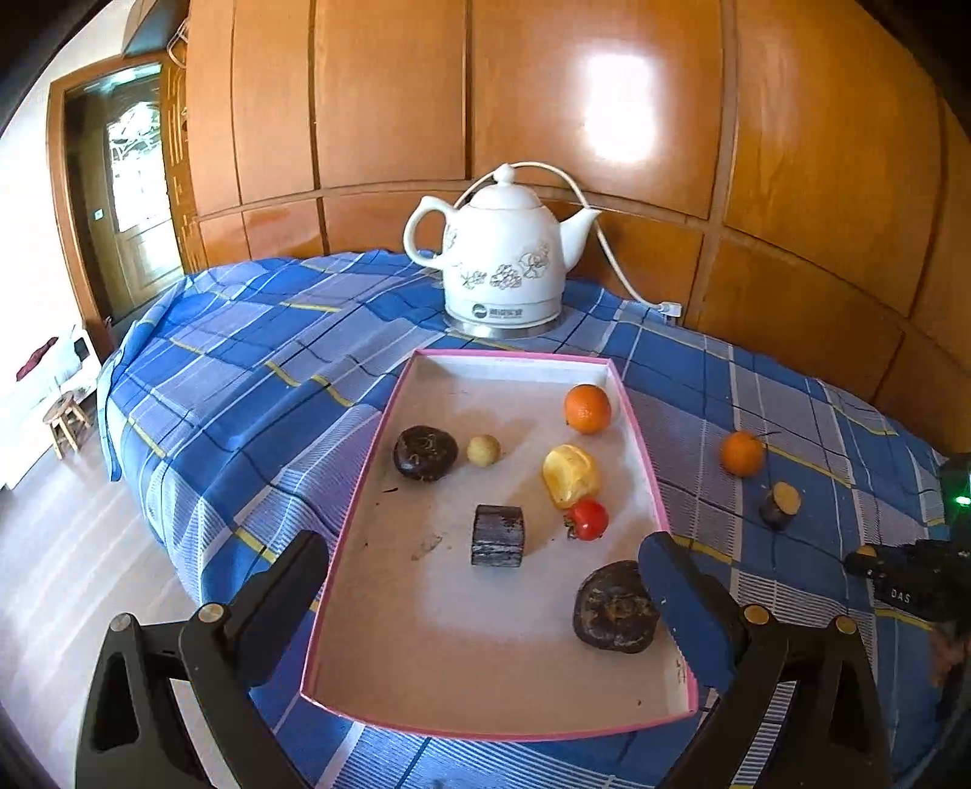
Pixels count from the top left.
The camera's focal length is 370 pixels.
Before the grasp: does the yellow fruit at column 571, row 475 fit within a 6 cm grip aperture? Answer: yes
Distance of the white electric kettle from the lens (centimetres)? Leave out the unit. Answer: 36.7
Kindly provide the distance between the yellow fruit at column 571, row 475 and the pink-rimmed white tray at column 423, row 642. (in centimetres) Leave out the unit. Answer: 13.8
